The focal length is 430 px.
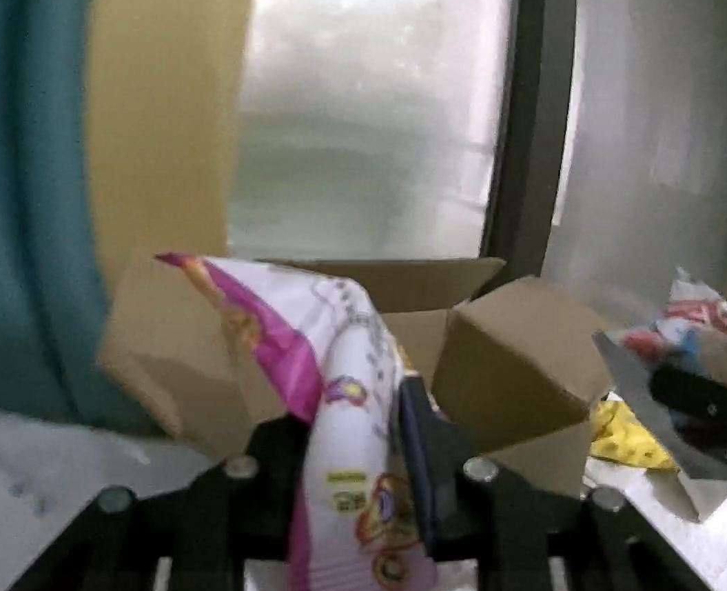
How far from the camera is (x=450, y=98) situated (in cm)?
43.3

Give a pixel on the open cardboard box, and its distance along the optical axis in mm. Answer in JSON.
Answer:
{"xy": [519, 383], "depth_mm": 407}

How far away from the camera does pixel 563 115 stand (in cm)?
44.2

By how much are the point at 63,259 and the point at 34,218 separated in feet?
0.123

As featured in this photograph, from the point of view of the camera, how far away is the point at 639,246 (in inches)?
22.09

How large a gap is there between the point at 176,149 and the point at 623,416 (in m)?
0.521

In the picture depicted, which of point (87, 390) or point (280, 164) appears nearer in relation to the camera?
point (87, 390)

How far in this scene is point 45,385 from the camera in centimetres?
29.8

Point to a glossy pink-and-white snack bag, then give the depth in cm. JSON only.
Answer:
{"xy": [346, 459], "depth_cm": 8.8}

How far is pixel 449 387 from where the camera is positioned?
1.625 ft

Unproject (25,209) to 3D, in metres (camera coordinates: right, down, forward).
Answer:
(-0.241, -0.060, 0.227)

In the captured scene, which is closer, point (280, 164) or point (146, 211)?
point (146, 211)

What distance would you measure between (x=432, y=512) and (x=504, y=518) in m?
0.014

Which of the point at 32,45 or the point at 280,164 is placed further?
the point at 280,164

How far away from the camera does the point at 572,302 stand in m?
0.436

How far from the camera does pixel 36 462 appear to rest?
27.3cm

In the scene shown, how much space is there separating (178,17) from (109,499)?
0.293m

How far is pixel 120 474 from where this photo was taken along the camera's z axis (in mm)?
299

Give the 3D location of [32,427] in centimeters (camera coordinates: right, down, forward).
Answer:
(-32.3, 13.3, 30.6)
